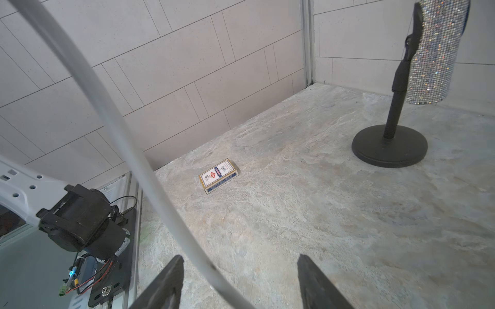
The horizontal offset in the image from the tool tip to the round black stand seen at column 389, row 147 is 28.1cm right.
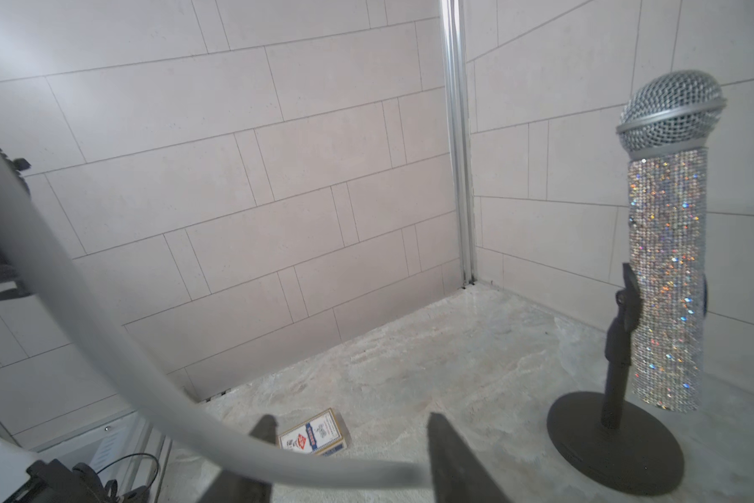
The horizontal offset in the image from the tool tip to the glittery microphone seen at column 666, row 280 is 22.6cm right.
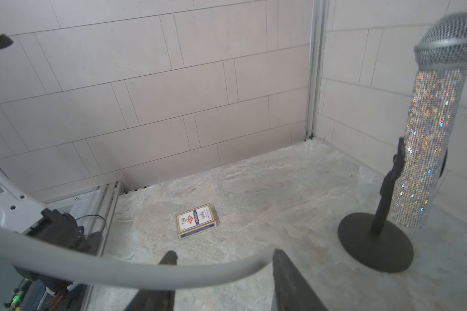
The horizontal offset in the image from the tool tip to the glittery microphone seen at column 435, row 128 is 23.2cm right.
